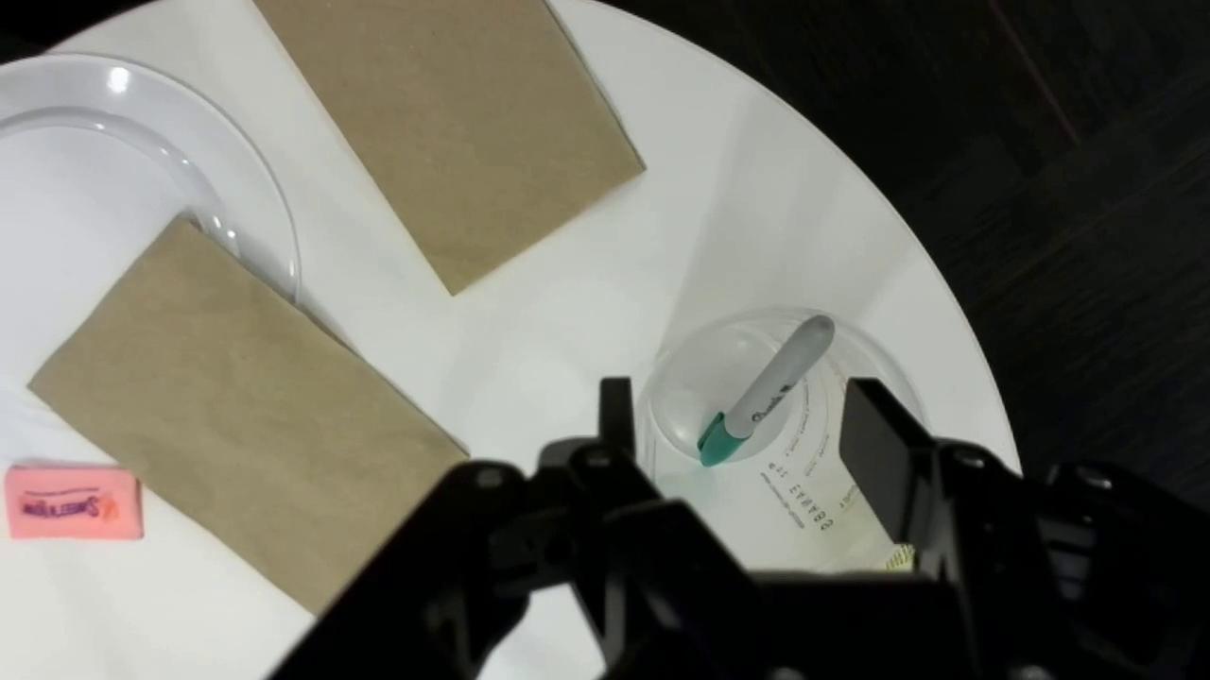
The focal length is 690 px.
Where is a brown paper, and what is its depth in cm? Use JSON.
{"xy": [199, 379], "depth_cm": 30.3}
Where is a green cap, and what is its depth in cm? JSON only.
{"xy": [716, 442], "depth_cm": 28.7}
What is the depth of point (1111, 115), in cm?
104.3
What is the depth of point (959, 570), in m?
0.088
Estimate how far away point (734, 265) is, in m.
0.310
